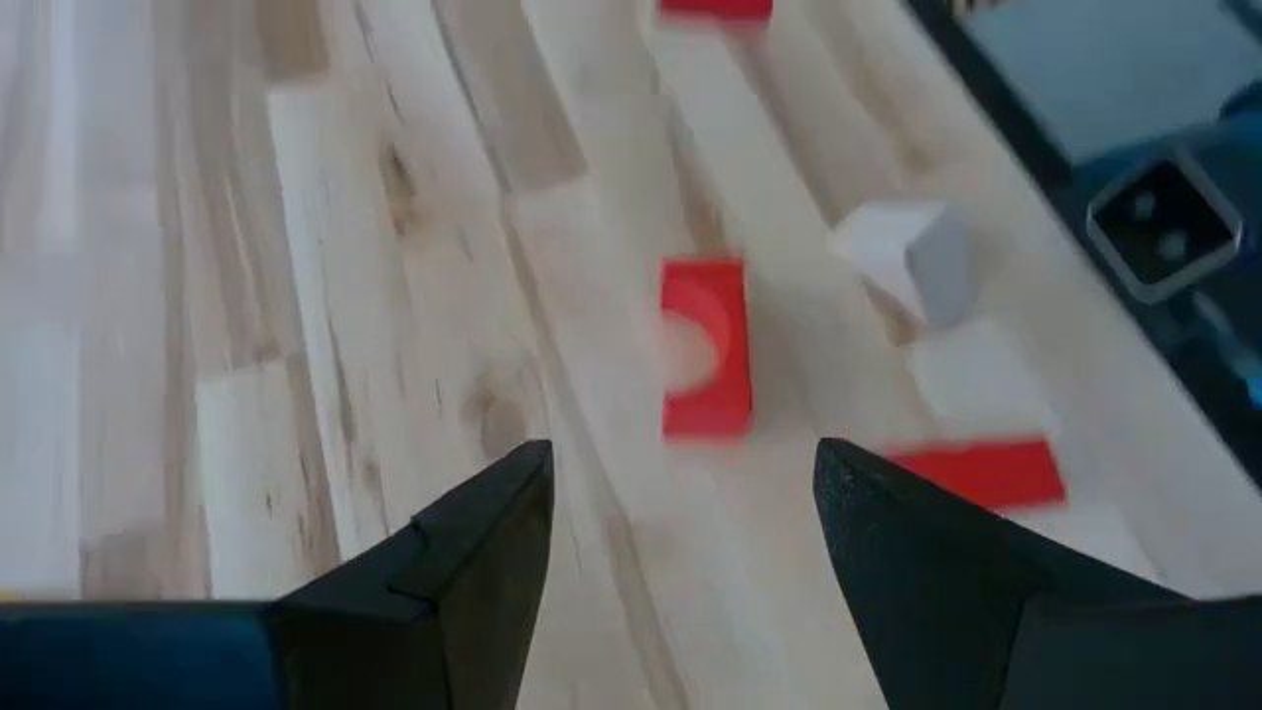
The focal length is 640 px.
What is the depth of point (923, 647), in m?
0.07
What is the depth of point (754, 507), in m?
0.23
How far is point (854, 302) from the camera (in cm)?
25.6
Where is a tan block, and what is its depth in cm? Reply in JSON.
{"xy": [908, 257], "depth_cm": 23.4}
